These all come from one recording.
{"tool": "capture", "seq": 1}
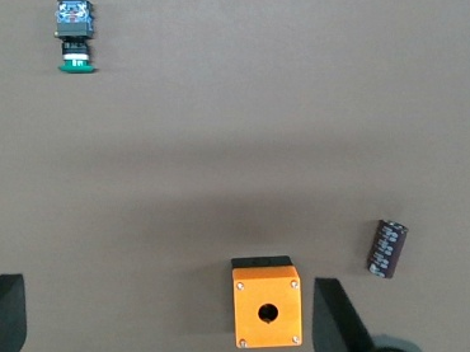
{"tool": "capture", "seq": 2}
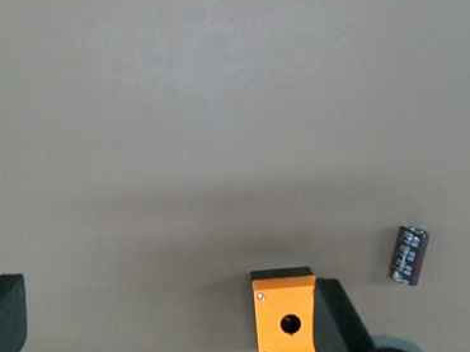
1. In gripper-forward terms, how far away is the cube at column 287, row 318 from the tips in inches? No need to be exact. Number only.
14
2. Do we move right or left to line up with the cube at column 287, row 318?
right
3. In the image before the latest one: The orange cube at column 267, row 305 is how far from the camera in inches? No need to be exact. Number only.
22
